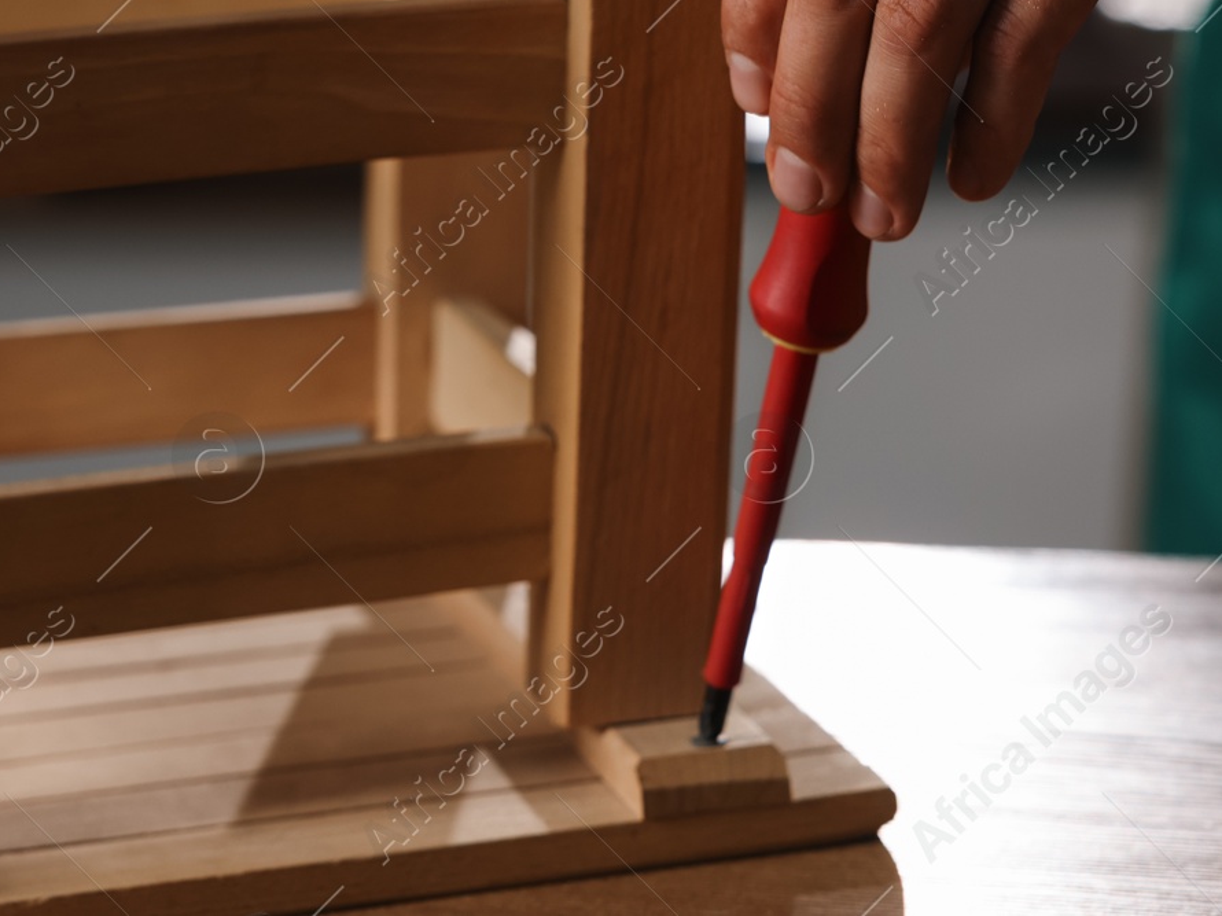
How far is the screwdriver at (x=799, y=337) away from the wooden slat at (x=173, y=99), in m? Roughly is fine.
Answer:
0.15 m.
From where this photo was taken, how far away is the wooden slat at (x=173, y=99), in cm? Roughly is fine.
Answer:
70 cm.
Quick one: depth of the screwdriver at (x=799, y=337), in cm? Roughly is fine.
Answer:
70 cm.
